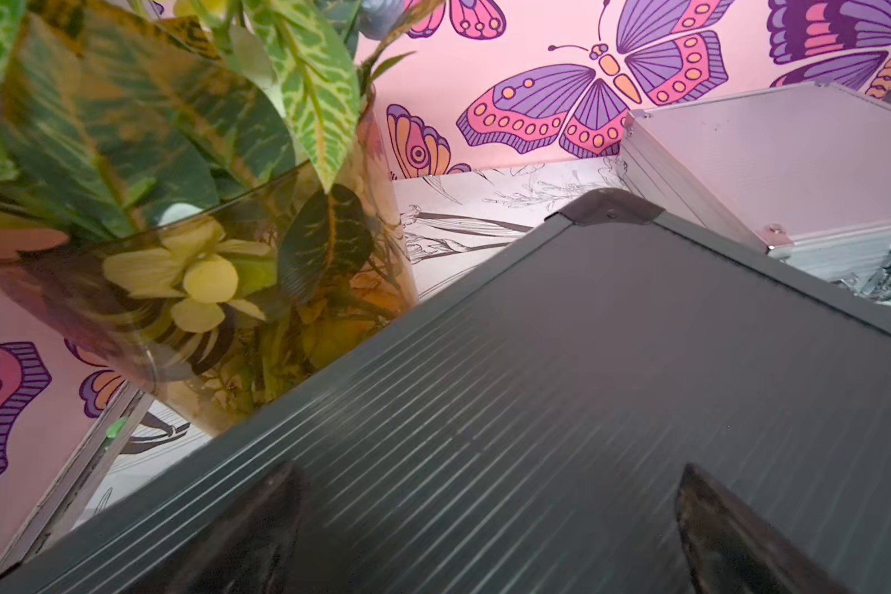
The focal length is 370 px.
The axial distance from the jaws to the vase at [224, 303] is 0.05 metres.
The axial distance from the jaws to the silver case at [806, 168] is 0.21 metres.
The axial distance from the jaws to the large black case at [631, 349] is 0.05 metres.
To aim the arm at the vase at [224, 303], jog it 0.10 metres to the left and 0.02 metres up.
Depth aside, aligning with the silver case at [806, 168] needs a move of 0.23 metres to the right and 0.03 metres up.
